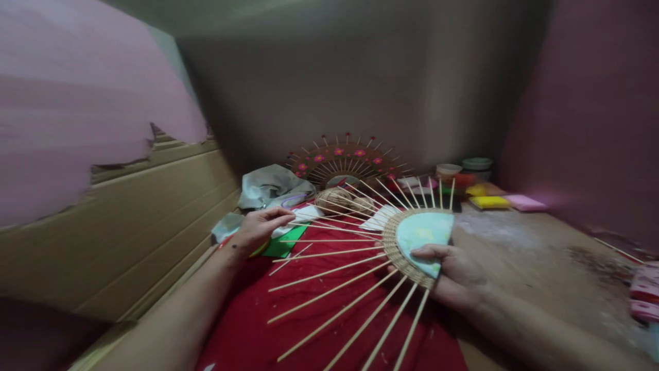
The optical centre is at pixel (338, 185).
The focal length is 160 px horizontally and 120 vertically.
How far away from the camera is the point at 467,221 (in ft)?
1.104

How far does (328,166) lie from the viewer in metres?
0.529

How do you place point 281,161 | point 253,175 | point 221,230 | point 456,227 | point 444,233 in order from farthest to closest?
point 281,161 > point 253,175 > point 221,230 > point 456,227 > point 444,233

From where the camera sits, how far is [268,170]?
51.1cm

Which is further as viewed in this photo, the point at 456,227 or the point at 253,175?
the point at 253,175

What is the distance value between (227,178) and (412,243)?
486mm

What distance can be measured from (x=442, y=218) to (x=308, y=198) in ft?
1.124

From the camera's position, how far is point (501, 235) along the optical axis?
0.960 ft

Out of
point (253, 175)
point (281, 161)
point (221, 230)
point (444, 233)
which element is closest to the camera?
point (444, 233)

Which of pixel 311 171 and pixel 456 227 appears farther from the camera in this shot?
pixel 311 171

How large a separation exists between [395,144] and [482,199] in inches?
11.29

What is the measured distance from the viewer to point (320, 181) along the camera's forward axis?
1.832ft

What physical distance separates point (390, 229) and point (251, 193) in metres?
0.388

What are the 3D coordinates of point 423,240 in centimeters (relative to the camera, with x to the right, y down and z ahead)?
(12.4, 10.6, 23.7)

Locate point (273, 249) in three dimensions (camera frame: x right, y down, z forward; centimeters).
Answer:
(-13.3, 17.5, 33.5)

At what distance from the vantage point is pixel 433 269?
19.9cm

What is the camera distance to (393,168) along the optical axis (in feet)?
1.719

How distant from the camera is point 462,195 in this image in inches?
16.37

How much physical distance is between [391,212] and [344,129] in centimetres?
33.7

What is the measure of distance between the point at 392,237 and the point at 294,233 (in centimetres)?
22.7

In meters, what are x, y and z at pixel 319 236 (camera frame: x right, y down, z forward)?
(-0.041, 0.149, 0.358)

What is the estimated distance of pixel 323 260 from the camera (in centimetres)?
29.9

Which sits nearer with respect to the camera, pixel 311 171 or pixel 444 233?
pixel 444 233
